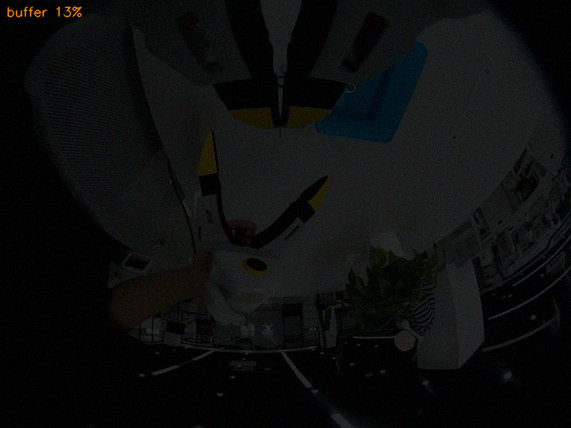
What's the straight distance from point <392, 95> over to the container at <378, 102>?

3.0 cm

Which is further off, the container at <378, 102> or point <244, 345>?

point <244, 345>

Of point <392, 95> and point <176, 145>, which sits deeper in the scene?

point <176, 145>

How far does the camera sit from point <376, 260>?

53.3 cm

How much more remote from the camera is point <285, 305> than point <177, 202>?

529.2 cm

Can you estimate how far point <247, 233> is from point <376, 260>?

46.5 cm

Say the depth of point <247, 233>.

24.6 cm

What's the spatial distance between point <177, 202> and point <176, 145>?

15.4 cm

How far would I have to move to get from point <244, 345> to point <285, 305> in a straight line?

193.5 cm

